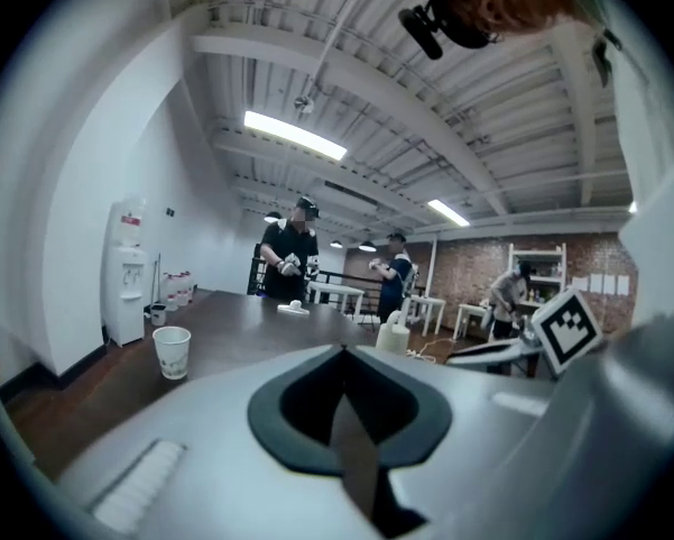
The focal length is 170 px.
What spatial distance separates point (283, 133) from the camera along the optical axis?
55.10 inches

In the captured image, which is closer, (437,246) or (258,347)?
(258,347)

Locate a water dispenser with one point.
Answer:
(126,271)

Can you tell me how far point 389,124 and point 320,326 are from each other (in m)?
2.35

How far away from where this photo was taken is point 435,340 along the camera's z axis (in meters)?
2.75

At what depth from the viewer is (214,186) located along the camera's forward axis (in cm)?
268.9

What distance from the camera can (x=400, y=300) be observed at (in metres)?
2.06

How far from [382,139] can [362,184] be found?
1.09 meters

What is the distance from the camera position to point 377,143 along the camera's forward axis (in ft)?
6.66

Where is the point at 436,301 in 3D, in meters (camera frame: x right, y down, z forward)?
(1.997, 0.633, 3.066)

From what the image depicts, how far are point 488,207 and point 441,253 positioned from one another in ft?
5.39

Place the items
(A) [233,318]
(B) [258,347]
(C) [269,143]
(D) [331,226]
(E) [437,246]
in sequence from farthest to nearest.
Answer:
1. (D) [331,226]
2. (E) [437,246]
3. (C) [269,143]
4. (A) [233,318]
5. (B) [258,347]

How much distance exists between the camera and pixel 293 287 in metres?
1.33

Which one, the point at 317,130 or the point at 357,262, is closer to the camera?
the point at 317,130

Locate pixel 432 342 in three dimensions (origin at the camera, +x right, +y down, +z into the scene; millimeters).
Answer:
(1673, 1291, 2609)

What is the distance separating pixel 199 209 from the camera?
236.2 centimetres

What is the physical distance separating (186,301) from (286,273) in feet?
8.47

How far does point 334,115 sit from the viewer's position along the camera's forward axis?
1.64 metres
